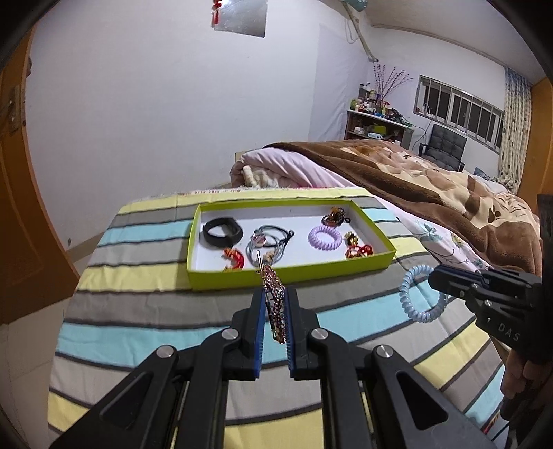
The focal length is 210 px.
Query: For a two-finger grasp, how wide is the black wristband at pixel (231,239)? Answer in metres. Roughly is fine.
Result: Approximately 0.06 metres.
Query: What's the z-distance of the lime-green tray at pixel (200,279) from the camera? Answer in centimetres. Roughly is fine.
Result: Around 22 centimetres.
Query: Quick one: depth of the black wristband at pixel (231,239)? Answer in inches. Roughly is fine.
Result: Approximately 11 inches.
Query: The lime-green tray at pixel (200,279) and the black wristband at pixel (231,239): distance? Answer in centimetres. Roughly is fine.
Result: That's roughly 8 centimetres.
